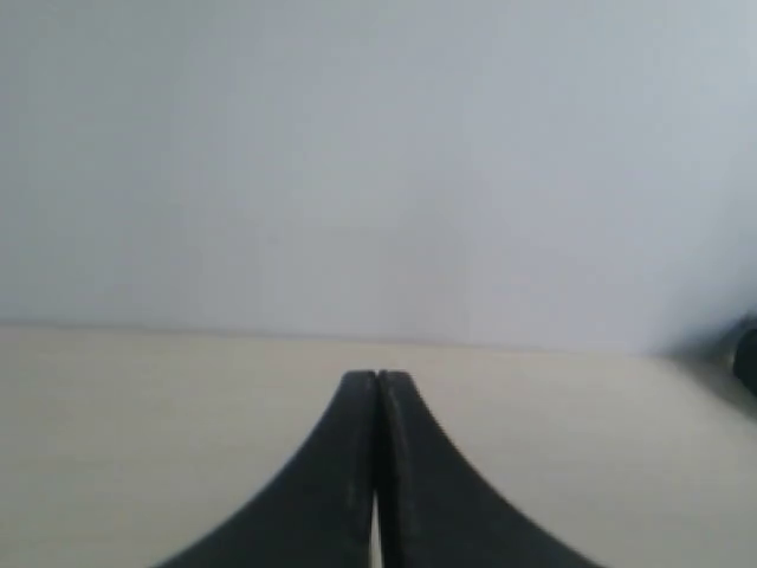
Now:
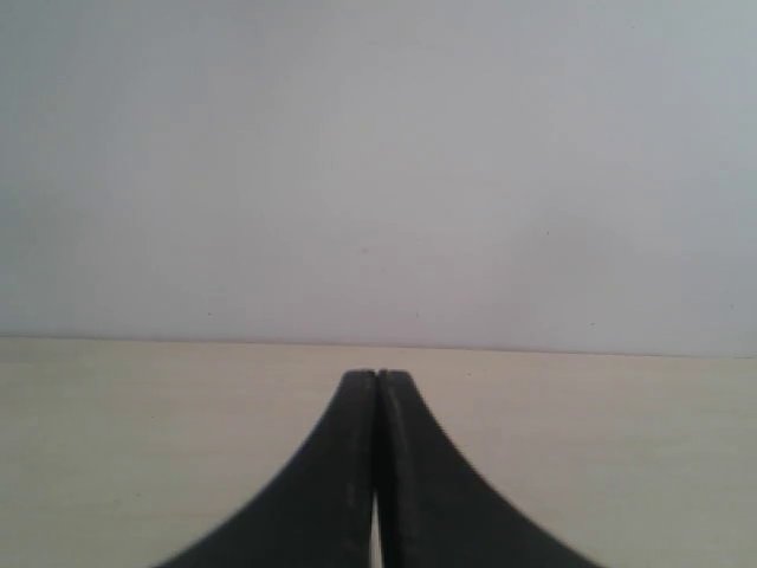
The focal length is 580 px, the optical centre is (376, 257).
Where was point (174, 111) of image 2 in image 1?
[65, 85]
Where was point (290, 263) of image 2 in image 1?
[194, 248]
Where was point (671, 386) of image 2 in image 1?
[554, 377]
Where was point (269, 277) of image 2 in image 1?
[171, 261]
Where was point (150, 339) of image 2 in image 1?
[38, 319]
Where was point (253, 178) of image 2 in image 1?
[155, 160]
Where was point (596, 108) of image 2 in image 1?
[512, 115]
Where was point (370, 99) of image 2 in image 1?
[286, 88]
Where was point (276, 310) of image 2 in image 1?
[178, 294]
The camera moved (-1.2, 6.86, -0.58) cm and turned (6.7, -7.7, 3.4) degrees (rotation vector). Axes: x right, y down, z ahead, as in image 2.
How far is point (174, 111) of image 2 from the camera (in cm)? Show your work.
Same point in image 1: (65, 85)
Lens distortion: small
Corrected for the turn = (65, 85) rotated by (-6.7, 7.7, -3.4) degrees = (159, 179)
Shift in y = 179 - 111 = 68 px
Pixels from centre = 179 - 257 = -78 px
Depth = (focal length × move down - pixels from centre × move ahead) / shift = (580 × 6.86 - (-78) × (-0.58)) / 68 = (3978.8 - 45.24) / 68 = 3933.56 / 68 = 57.8 cm
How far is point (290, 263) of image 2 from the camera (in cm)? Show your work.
Same point in image 1: (194, 248)
Lens distortion: small
Corrected for the turn = (194, 248) rotated by (-6.7, 7.7, -3.4) degrees = (278, 324)
Shift in y = 324 - 263 = 61 px
Pixels from centre = 324 - 257 = 67 px
Depth = (focal length × move down - pixels from centre × move ahead) / shift = (580 × 6.86 - 67 × (-0.58)) / 61 = (3978.8 - (-38.86)) / 61 = 4017.66 / 61 = 65.9 cm
